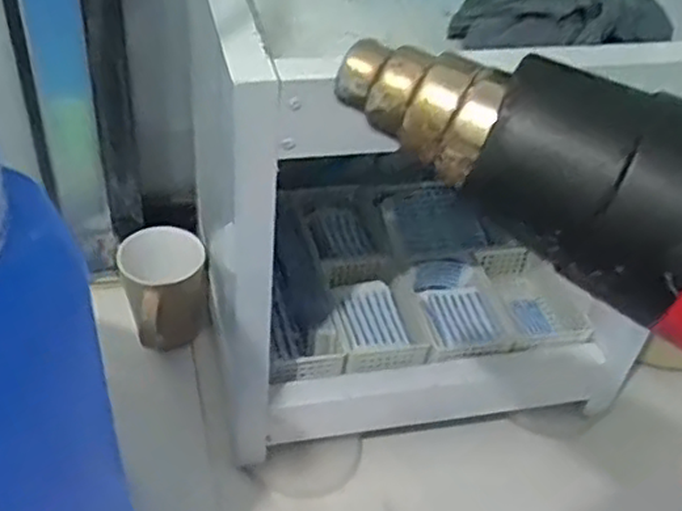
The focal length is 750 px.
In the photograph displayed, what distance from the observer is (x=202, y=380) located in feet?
2.293

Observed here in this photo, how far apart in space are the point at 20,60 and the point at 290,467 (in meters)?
0.420

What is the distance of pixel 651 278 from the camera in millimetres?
215

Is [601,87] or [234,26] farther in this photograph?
[234,26]

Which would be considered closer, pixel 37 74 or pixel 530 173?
pixel 530 173

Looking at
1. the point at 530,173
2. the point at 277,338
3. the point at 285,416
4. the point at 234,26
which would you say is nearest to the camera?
the point at 530,173

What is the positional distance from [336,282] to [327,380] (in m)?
0.131

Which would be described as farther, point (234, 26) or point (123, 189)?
point (123, 189)

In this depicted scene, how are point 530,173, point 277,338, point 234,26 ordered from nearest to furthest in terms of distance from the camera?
point 530,173, point 234,26, point 277,338

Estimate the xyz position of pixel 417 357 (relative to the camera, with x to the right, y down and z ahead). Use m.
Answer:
(0.066, 0.090, 0.658)

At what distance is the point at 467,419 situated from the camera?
661mm

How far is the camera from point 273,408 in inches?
23.26

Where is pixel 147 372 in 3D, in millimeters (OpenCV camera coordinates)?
(-191, 116, 719)

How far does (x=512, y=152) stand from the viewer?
0.227m

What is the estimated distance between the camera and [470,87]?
0.241 meters

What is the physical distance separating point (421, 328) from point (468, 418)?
0.296 ft

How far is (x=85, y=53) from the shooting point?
2.131 ft

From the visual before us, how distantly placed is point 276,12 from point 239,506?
39.4 cm

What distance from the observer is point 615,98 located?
0.764 feet

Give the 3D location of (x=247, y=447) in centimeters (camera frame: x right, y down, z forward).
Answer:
(-8.0, 16.4, 62.2)

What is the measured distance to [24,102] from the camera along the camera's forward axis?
668 mm

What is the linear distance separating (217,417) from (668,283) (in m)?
0.518

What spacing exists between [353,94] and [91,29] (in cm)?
45.8
